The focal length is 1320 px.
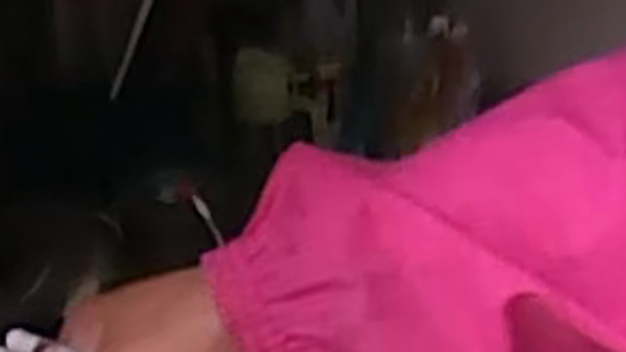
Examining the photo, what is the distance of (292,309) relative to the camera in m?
0.47

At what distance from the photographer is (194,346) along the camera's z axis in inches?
18.87

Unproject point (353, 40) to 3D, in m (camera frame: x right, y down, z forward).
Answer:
(0.041, -0.138, 1.359)

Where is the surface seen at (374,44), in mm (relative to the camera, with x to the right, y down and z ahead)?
(66, -140, 1424)

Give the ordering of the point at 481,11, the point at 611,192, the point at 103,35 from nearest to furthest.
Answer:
1. the point at 611,192
2. the point at 103,35
3. the point at 481,11

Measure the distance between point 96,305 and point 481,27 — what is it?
114.0 centimetres

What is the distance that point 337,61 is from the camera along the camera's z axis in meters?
1.33

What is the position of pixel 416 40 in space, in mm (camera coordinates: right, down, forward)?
(110, -145, 1426)

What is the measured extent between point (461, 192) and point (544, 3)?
1.20 meters

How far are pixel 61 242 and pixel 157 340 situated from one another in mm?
754

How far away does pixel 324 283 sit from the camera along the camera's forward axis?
46.4 centimetres

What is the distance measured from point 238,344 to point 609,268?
13.5 cm

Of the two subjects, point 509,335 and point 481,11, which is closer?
point 509,335

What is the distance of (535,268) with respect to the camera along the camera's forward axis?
1.563ft

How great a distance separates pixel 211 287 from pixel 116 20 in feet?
3.05

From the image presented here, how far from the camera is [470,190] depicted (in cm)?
47.6

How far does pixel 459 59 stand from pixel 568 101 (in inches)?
30.68

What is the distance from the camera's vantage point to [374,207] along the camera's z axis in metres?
0.47

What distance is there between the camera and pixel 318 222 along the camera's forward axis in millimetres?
469

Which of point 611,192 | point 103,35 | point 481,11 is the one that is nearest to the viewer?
point 611,192

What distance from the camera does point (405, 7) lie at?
144.3 centimetres

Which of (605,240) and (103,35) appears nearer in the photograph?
(605,240)

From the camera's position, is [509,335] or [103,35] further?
[103,35]
